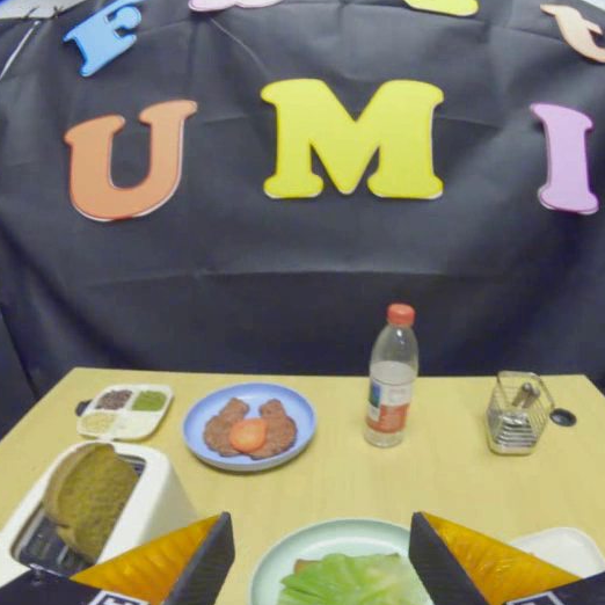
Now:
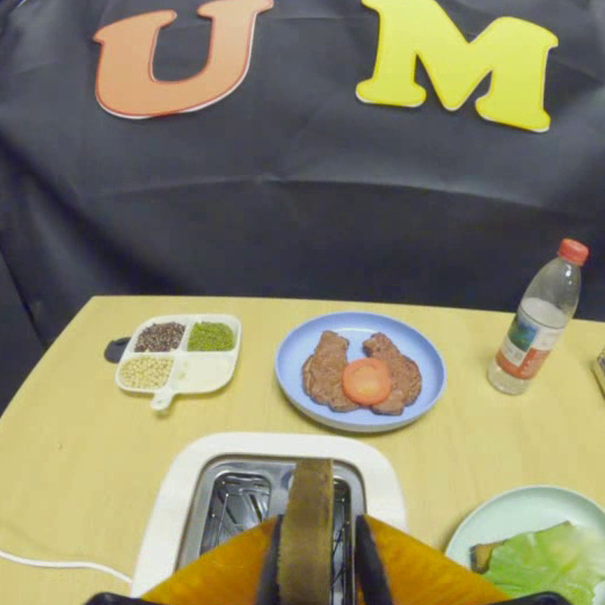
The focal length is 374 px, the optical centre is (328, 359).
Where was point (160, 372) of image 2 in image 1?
[107, 423]
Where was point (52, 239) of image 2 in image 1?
[46, 316]
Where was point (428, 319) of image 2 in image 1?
[324, 387]
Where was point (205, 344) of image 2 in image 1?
[143, 406]
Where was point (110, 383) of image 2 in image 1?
[74, 429]
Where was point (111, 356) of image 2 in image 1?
[78, 411]
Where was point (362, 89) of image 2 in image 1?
[269, 186]
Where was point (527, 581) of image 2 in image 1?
[332, 595]
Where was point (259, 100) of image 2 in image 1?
[191, 203]
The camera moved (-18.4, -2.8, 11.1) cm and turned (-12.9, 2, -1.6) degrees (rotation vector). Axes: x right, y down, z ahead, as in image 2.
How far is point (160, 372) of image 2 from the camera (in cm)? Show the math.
Same point in image 1: (107, 423)
Lens distortion: too large to triangulate
Estimated depth: about 42.4 cm
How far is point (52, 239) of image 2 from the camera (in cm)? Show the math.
Same point in image 1: (46, 316)
Lens distortion: too large to triangulate
Estimated depth: about 56.1 cm
